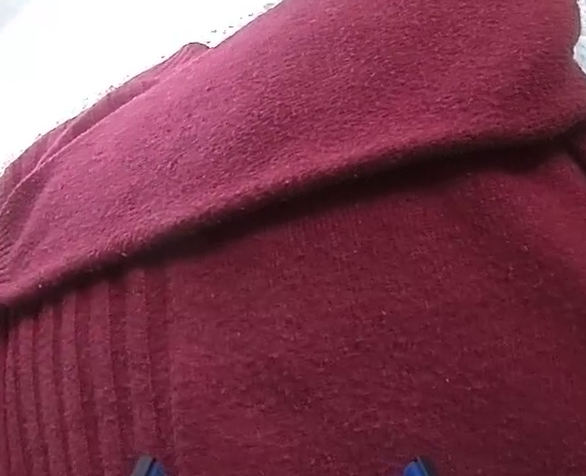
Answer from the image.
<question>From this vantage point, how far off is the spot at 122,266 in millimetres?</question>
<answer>267 mm</answer>
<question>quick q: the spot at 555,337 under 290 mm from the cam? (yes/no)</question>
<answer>Yes</answer>
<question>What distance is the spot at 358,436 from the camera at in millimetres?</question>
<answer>188 mm</answer>
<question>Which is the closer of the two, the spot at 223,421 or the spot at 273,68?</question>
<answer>The spot at 223,421</answer>
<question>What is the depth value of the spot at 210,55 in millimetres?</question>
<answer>337 mm</answer>
